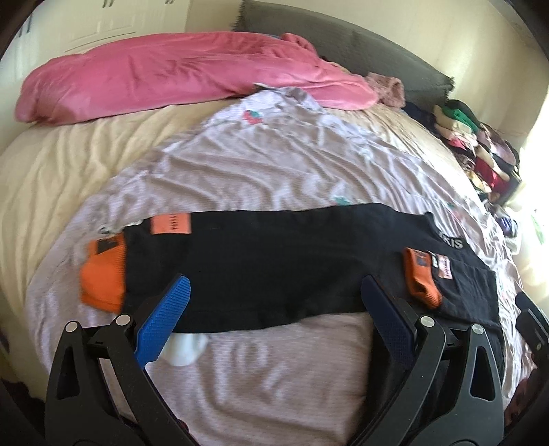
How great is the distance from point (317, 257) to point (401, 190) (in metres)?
0.29

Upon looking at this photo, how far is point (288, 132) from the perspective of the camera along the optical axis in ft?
1.41

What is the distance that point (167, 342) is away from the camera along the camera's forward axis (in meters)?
0.14

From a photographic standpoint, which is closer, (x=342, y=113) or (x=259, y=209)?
(x=259, y=209)

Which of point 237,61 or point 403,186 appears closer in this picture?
point 403,186

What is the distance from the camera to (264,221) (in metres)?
0.25

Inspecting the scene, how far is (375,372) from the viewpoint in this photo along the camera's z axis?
0.15 metres

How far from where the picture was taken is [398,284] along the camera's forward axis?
222 millimetres

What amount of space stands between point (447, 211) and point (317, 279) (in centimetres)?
45.3

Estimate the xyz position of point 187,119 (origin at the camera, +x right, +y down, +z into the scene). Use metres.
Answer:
(-0.197, -0.227, 0.417)

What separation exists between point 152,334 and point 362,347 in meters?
0.19

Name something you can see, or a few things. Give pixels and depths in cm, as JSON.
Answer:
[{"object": "lilac strawberry quilt", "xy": [275, 172], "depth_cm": 31.7}]

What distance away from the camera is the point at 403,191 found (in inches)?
15.16

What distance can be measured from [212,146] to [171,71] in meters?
0.40

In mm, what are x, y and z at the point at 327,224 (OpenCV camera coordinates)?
(69, 7, 266)

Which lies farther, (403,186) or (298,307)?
(403,186)

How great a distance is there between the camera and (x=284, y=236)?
0.792ft

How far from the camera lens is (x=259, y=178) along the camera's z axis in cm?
29.6
